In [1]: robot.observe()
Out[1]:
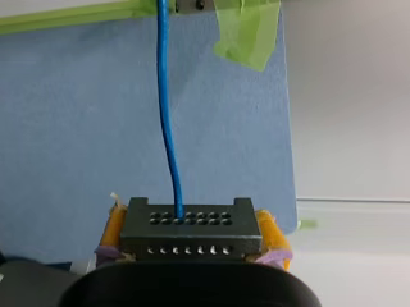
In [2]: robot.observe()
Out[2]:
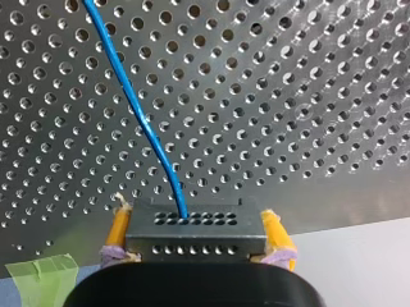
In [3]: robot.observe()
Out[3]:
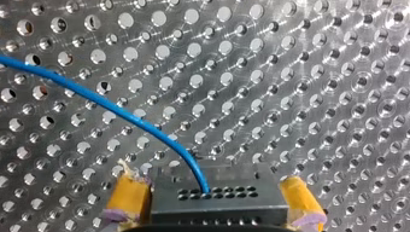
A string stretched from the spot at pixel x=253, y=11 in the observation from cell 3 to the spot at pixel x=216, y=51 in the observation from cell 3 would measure 3.3 cm.
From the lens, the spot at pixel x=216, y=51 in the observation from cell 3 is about 23.4 cm away.
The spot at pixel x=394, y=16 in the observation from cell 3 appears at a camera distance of 23.5 cm.
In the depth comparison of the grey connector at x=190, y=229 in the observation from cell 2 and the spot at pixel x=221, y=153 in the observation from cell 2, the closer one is the grey connector at x=190, y=229 in the observation from cell 2.
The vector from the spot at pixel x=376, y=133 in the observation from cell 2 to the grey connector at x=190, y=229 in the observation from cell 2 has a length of 24.5 cm.
